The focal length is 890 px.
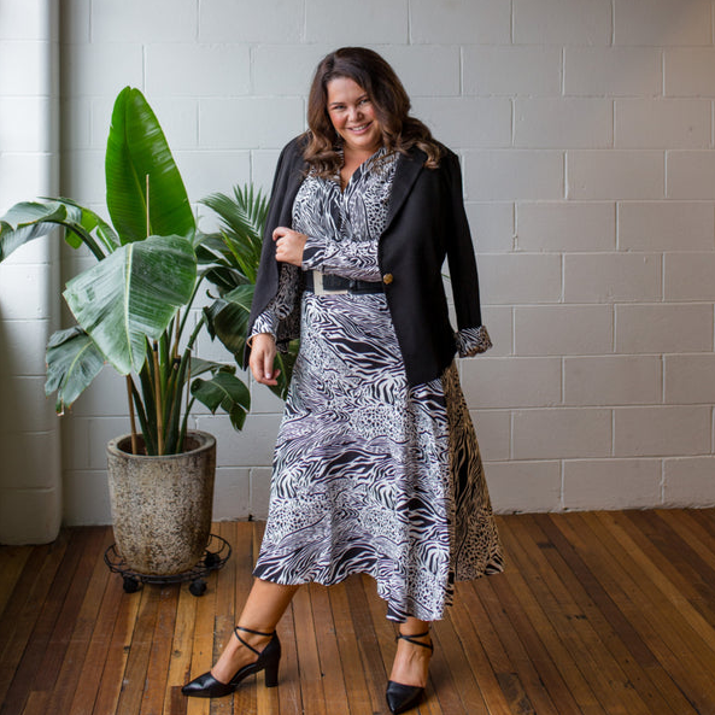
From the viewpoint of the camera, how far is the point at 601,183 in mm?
3191

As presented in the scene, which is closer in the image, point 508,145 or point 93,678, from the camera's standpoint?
point 93,678

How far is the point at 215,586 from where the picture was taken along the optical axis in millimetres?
2722

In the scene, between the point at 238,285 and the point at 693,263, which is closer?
the point at 238,285

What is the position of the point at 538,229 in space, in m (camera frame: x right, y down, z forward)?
(0.65, -0.46, 3.20)

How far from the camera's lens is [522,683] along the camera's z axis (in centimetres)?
216

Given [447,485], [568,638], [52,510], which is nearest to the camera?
[447,485]

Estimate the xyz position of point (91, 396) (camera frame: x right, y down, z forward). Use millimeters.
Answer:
(-944, 137, 3162)

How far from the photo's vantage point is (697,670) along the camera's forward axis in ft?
7.21

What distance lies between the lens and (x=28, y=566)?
9.35ft

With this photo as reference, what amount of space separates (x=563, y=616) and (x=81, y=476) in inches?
68.3

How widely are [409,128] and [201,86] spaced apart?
1.28 m

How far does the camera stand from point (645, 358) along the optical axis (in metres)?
3.30

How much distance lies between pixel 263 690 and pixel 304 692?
0.33 feet

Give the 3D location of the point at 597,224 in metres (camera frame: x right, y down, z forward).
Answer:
(0.86, -0.48, 3.21)

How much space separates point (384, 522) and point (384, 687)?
16.5 inches

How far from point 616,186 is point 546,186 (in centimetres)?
26

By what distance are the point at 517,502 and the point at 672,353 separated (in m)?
0.79

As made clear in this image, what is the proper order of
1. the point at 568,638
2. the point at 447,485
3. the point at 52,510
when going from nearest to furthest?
the point at 447,485
the point at 568,638
the point at 52,510

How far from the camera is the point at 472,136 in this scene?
314 centimetres

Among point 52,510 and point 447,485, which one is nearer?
point 447,485

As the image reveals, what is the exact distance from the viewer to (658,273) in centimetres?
326

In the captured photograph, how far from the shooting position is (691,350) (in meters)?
3.32
